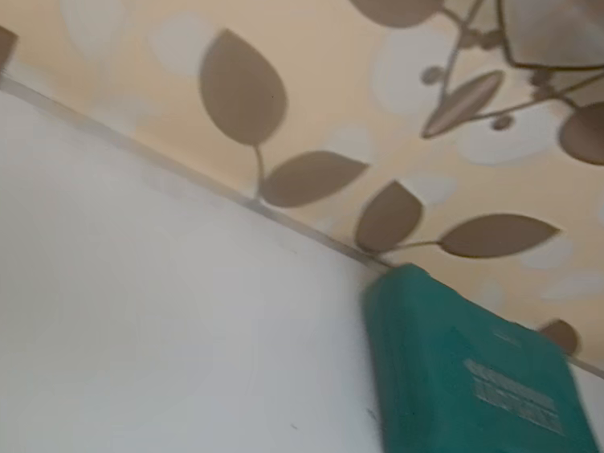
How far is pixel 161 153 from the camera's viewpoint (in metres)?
0.49

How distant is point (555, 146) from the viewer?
568 millimetres

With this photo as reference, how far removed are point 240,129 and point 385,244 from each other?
22.7 cm

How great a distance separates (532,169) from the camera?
0.59 meters

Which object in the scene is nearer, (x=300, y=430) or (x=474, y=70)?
(x=300, y=430)

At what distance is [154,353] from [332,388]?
0.17 meters

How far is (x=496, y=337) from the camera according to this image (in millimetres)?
590

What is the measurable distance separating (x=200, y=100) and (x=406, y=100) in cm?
17.8

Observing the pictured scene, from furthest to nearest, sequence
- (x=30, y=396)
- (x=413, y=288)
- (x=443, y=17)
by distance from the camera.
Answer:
(x=413, y=288) → (x=443, y=17) → (x=30, y=396)

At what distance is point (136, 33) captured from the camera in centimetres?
41.7

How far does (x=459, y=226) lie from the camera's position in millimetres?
635

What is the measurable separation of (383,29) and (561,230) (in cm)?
32.1

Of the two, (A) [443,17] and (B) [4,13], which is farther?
(A) [443,17]

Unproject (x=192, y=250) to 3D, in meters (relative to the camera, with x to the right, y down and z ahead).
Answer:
(-0.095, 0.020, 0.448)

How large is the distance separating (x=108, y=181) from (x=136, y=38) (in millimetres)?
111

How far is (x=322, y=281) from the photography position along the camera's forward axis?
54.8cm

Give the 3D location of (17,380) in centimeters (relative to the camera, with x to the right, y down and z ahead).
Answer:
(-17.0, 8.7, 29.2)

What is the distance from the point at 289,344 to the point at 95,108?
258mm

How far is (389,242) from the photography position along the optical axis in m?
0.64

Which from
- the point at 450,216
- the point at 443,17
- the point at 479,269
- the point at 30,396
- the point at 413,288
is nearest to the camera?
the point at 30,396

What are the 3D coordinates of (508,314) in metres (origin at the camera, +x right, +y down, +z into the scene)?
(0.246, 0.105, 0.772)

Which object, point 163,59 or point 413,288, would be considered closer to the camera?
point 163,59

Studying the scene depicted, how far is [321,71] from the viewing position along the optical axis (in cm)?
47.2
